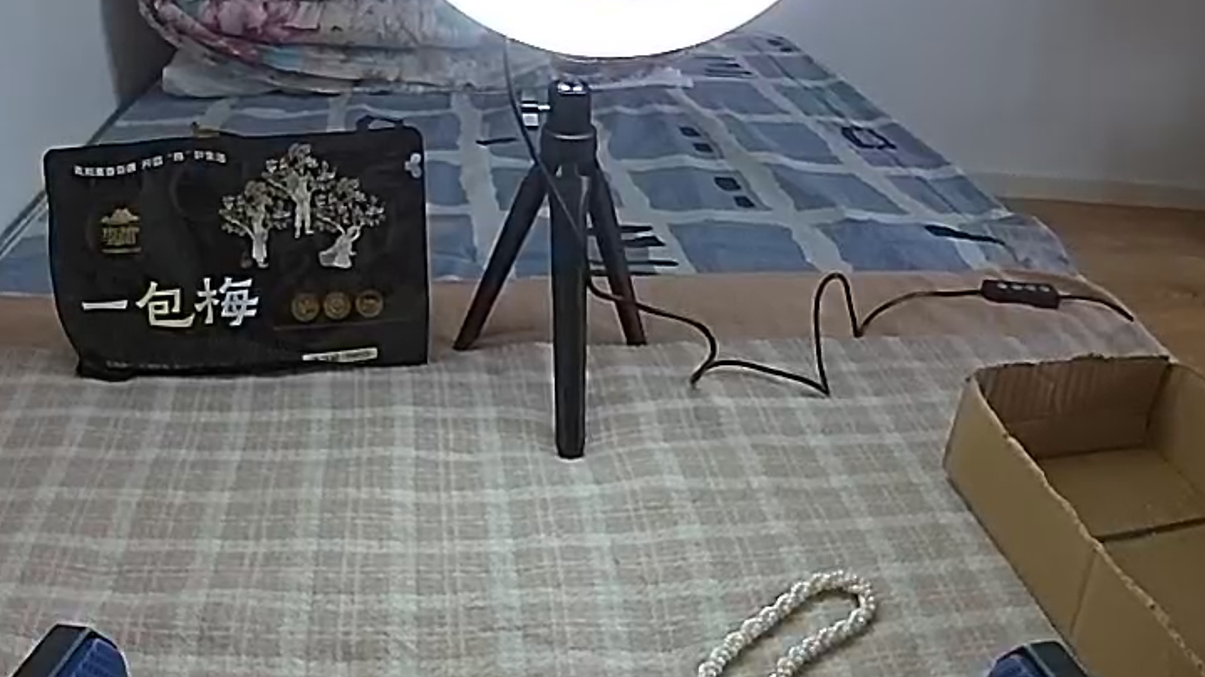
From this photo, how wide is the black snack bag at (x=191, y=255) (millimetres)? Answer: 144 millimetres
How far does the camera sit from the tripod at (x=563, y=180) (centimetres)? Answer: 57.8 centimetres
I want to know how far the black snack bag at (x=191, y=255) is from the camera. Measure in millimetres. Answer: 602 millimetres
